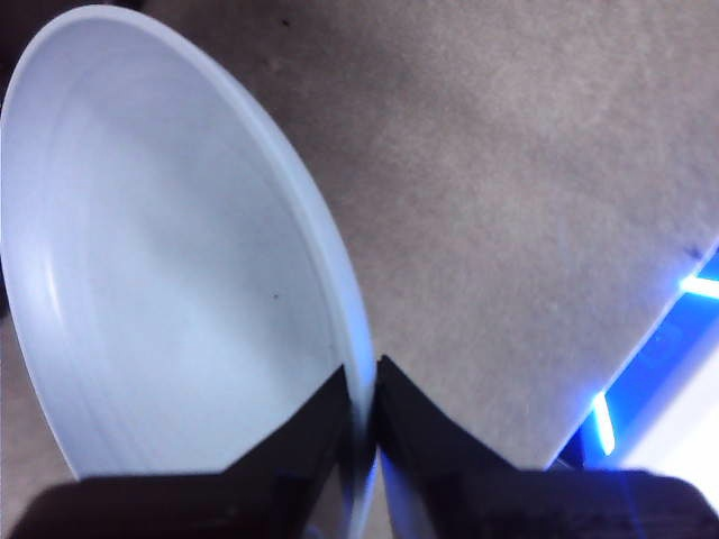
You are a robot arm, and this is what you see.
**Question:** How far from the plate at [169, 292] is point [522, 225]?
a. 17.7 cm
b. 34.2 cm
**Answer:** a. 17.7 cm

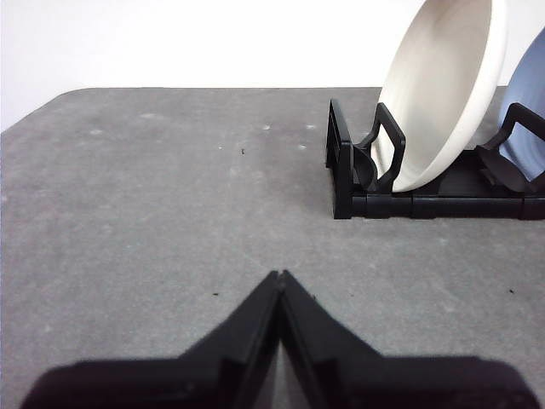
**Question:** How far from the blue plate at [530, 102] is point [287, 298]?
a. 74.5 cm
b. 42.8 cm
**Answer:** b. 42.8 cm

